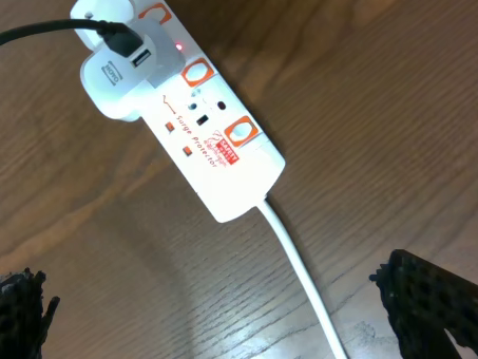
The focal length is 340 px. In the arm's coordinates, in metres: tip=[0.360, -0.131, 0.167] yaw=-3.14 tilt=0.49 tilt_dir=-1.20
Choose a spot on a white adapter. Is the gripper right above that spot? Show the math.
White adapter: pixel (116, 79)
Spot straight below the gripper: (243, 218)
Error right in the picture ≈ -0.079 m
Error up in the picture ≈ 0.095 m
Picture right, in the arm's axes = (cos(yaw), sin(yaw)) = (cos(-3.14), sin(-3.14)) = (-1.000, -0.002)
Picture up, in the arm's axes = (-sin(yaw), cos(yaw)) = (0.002, -1.000)
Move = error right × picture right + error up × picture up = -0.079 × (-1.000, -0.002) + 0.095 × (0.002, -1.000) = (0.079, -0.095) m
Target = tip + move = (0.360, -0.131) + (0.079, -0.095) = (0.439, -0.226) m
Distance to move = √(0.079² + (-0.095)²) = 0.124 m
Lined up (within 0.02 m)? 0.124 ≥ 0.02, so no
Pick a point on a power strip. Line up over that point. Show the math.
Power strip: pixel (208, 137)
Spot straight below the gripper: (243, 218)
Error right in the picture ≈ -0.024 m
Error up in the picture ≈ 0.060 m
Picture right, in the arm's axes = (cos(yaw), sin(yaw)) = (cos(-3.14), sin(-3.14)) = (-1.000, -0.002)
Picture up, in the arm's axes = (-sin(yaw), cos(yaw)) = (0.002, -1.000)
Move = error right × picture right + error up × picture up = -0.024 × (-1.000, -0.002) + 0.060 × (0.002, -1.000) = (0.024, -0.060) m
Target = tip + move = (0.360, -0.131) + (0.024, -0.060) = (0.384, -0.191) m
Distance to move = √(0.024² + (-0.060)²) = 0.065 m
Lined up already (within 0.02 m)? 0.065 ≥ 0.02, so no
